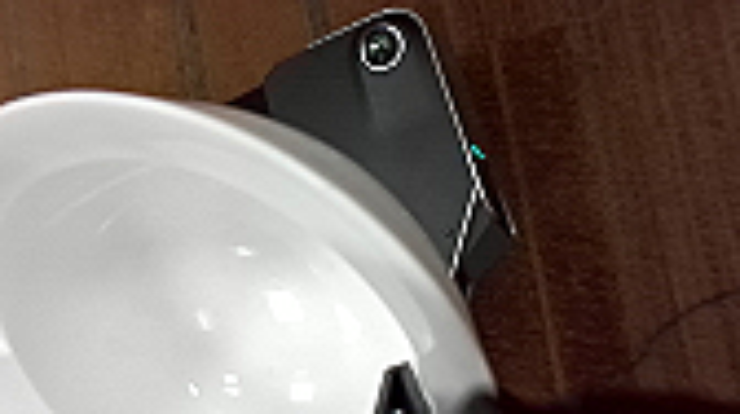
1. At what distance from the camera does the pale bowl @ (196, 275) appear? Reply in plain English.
The pale bowl @ (196, 275) is at a depth of 0.153 metres.
